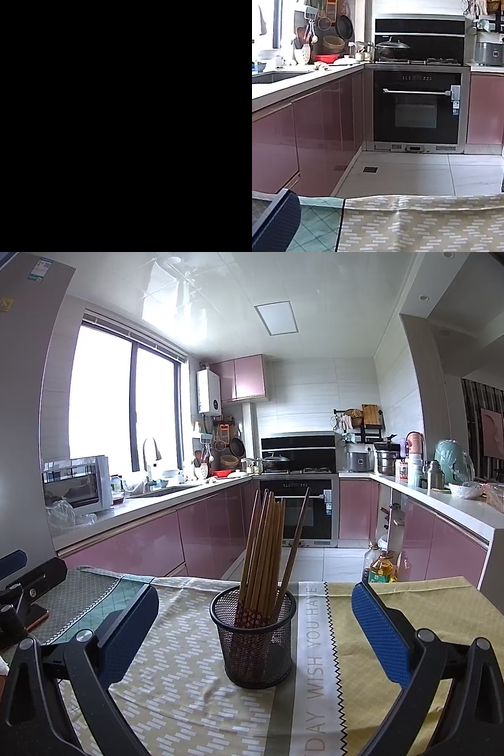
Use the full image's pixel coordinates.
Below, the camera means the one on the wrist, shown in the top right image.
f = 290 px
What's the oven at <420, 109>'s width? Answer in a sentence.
I'd put it at 2.6ft.

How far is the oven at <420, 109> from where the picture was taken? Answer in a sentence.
It's 8.1ft away.

